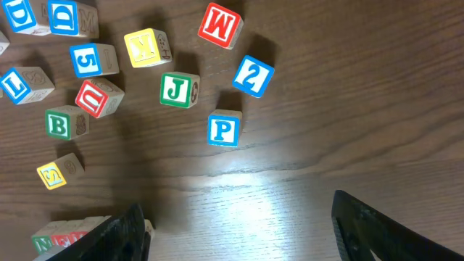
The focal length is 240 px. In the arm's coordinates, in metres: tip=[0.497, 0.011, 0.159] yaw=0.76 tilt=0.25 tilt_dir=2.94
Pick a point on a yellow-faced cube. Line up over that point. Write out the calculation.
Yellow-faced cube: at (147, 43)
Going straight down, the gripper lands at: (253, 128)
Offset right in the image ≈ -0.098 m
Offset up in the image ≈ 0.085 m
Image right, in the arm's axes = (cos(yaw), sin(yaw)) = (cos(0.76), sin(0.76)) = (0.725, 0.689)
Image up, in the arm's axes = (-sin(yaw), cos(yaw)) = (-0.689, 0.725)
Move = offset right × image right + offset up × image up = -0.098 × (0.725, 0.689) + 0.085 × (-0.689, 0.725) = (-0.130, -0.006) m
Target = tip + move = (0.497, 0.011) + (-0.130, -0.006) = (0.367, 0.005) m
Distance to move = √((-0.130)² + (-0.006)²) = 0.130 m
Lined up before the move (within 0.02 m)? 0.130 ≥ 0.02, so no
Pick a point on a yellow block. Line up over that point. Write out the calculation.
Yellow block: at (48, 171)
Going straight down, the gripper lands at: (253, 128)
Offset right in the image ≈ -0.236 m
Offset up in the image ≈ -0.056 m
Image right, in the arm's axes = (cos(yaw), sin(yaw)) = (cos(0.76), sin(0.76)) = (0.725, 0.689)
Image up, in the arm's axes = (-sin(yaw), cos(yaw)) = (-0.689, 0.725)
Move = offset right × image right + offset up × image up = -0.236 × (0.725, 0.689) + (-0.056) × (-0.689, 0.725) = (-0.133, -0.203) m
Target = tip + move = (0.497, 0.011) + (-0.133, -0.203) = (0.364, -0.192) m
Distance to move = √((-0.133)² + (-0.203)²) = 0.243 m
Lined up before the move (within 0.02 m)? 0.243 ≥ 0.02, so no
